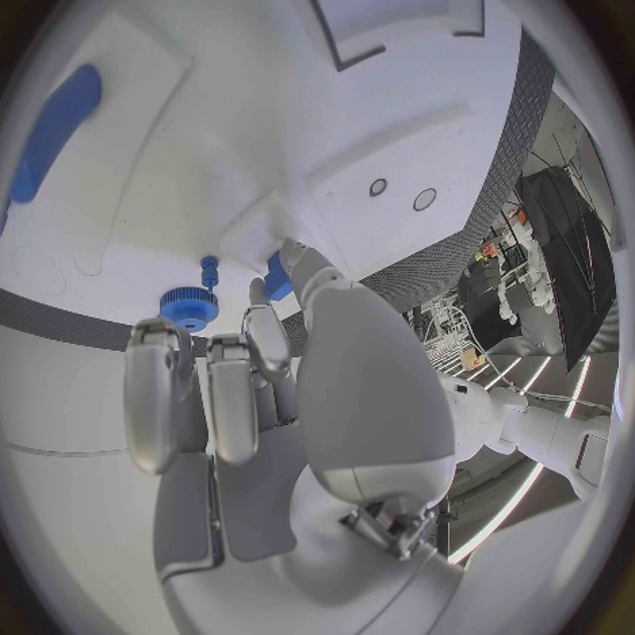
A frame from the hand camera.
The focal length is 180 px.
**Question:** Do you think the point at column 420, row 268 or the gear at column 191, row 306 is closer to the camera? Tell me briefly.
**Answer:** The closer one is the gear at column 191, row 306.

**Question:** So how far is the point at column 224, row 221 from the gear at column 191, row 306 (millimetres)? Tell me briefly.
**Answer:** approx 87 millimetres

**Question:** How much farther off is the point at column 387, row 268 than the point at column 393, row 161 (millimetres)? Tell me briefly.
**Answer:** 159 millimetres, approximately.

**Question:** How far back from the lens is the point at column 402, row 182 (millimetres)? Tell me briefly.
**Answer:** Close to 108 millimetres.

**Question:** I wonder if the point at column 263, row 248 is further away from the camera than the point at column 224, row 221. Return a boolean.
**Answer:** True

